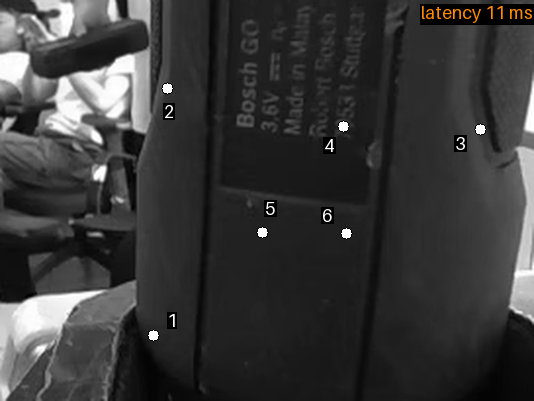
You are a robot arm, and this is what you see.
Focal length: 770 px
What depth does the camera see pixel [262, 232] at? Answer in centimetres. 6.6
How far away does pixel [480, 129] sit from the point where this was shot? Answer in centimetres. 6.3
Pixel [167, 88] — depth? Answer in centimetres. 6.6
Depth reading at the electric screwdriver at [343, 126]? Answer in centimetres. 6.2
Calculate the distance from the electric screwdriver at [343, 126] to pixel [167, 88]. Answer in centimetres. 1.6
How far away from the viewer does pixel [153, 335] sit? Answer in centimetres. 7.5
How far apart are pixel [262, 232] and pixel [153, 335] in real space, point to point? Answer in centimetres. 1.8
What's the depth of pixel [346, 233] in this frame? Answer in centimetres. 6.4
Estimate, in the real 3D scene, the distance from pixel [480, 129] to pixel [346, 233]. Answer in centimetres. 1.4
